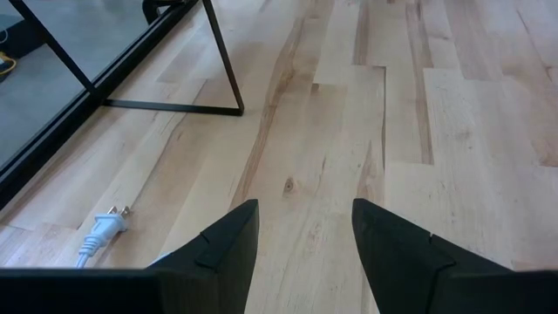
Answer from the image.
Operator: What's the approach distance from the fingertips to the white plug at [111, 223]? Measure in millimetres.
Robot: 104 millimetres
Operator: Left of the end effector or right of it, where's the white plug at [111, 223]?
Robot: Left
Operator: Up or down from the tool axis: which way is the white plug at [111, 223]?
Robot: Down
